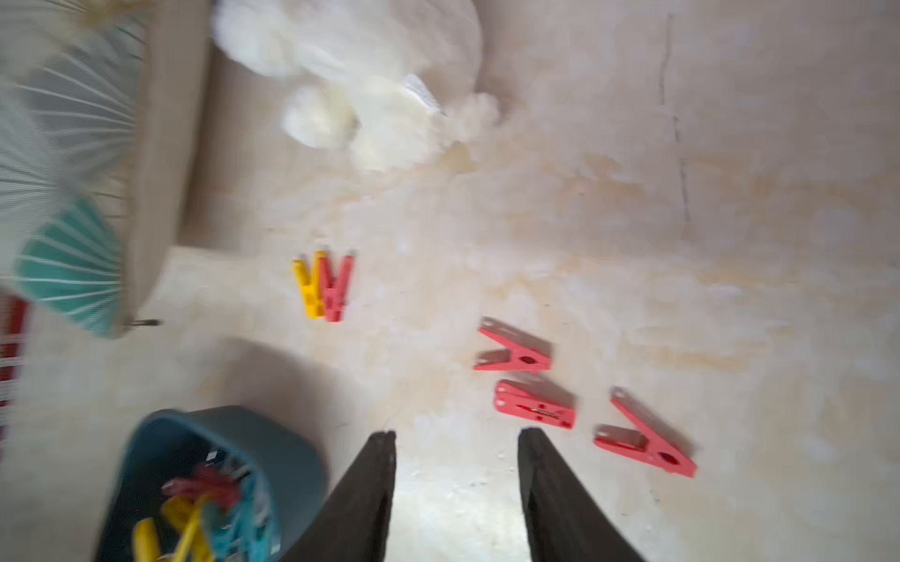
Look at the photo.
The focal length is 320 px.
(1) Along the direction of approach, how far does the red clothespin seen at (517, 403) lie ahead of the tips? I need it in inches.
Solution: About 3.6 in
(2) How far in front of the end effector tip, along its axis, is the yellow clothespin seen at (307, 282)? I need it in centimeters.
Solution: About 19.3 cm
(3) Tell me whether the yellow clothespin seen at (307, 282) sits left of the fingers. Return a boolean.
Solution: True
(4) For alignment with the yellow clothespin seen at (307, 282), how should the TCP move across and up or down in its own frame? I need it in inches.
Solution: Left by 5.5 in, then down by 1.8 in
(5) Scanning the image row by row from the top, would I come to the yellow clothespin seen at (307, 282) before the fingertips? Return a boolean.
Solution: True
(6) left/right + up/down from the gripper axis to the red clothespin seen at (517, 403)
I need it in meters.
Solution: Right by 0.038 m, then down by 0.077 m
